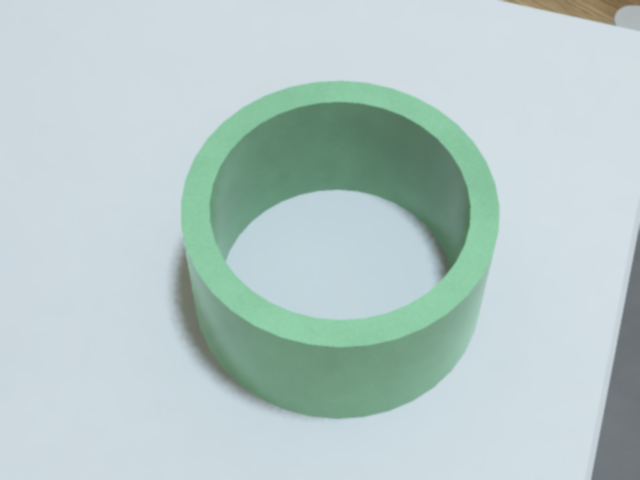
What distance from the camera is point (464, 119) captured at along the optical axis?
0.431 m

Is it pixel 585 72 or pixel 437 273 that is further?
pixel 585 72

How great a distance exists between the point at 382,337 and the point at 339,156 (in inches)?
3.42

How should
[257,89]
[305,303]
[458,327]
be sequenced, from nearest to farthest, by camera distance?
1. [458,327]
2. [305,303]
3. [257,89]

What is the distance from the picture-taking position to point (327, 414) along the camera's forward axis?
0.367 meters

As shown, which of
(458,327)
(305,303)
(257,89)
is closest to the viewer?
(458,327)

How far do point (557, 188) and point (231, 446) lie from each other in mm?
143

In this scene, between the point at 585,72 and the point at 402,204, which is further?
the point at 585,72

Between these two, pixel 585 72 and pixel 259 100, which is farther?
pixel 585 72

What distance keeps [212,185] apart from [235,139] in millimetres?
18

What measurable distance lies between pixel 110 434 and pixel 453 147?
13.5cm

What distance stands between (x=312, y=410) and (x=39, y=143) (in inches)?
5.54

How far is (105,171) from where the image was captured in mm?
418

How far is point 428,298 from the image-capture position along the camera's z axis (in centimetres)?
33.7

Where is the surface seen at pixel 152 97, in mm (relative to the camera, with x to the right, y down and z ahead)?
(-60, -51, 435)

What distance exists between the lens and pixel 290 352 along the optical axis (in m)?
0.337

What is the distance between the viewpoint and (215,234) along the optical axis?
1.221 feet

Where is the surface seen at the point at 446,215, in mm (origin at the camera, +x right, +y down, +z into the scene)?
(40, -8, 387)

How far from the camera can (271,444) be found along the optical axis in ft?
1.198

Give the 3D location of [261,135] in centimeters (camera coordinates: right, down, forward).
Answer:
(-1.8, -3.2, 37.4)

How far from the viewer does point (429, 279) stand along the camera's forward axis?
396 mm

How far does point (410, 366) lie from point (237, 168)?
0.082 metres

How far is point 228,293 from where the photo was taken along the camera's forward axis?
33.8cm
